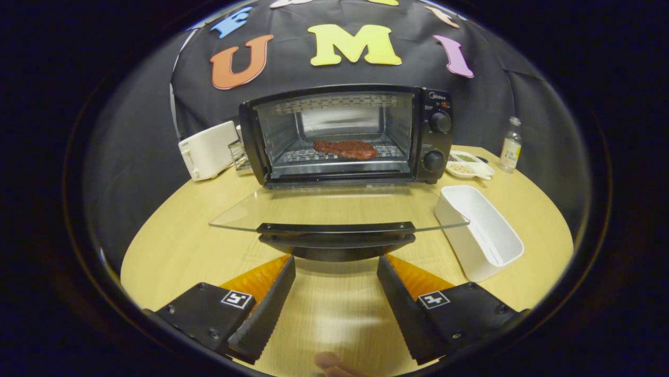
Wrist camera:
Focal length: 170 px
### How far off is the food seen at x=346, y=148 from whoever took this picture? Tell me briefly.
Roughly 302 mm from the viewpoint.

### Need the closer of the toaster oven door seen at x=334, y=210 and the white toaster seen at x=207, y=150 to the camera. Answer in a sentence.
The toaster oven door is closest.

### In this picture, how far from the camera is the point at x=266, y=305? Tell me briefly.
Roughly 69 mm from the viewpoint.

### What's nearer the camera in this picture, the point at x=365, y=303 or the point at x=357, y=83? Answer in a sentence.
The nearer one is the point at x=365, y=303.

